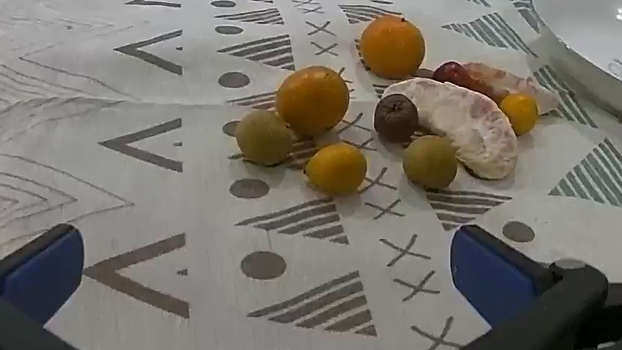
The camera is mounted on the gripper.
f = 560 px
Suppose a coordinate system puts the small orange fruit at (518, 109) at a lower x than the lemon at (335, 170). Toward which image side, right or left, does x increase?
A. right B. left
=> B.
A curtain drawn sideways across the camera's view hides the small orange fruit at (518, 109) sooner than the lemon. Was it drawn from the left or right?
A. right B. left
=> A.
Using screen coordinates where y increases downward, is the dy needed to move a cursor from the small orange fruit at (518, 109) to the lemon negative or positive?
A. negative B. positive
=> B.
